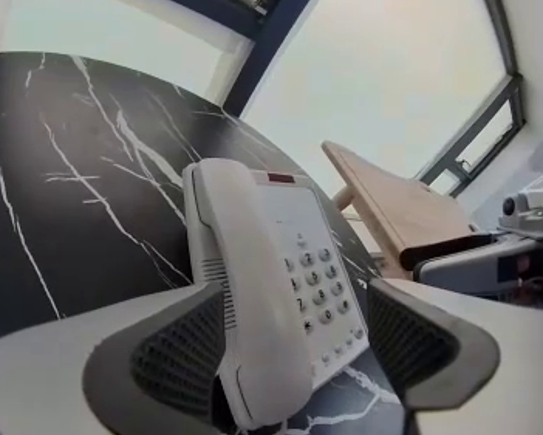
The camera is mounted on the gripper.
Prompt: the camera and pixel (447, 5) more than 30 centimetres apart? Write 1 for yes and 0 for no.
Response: 1

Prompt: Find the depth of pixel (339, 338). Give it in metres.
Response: 0.213 metres

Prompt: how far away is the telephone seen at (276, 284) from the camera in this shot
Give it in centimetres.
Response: 16.0 centimetres

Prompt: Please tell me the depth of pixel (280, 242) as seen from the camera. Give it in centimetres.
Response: 22.3 centimetres

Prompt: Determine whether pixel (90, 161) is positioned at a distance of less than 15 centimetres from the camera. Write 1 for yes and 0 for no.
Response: 0

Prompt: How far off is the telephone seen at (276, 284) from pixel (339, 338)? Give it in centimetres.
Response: 10.7 centimetres

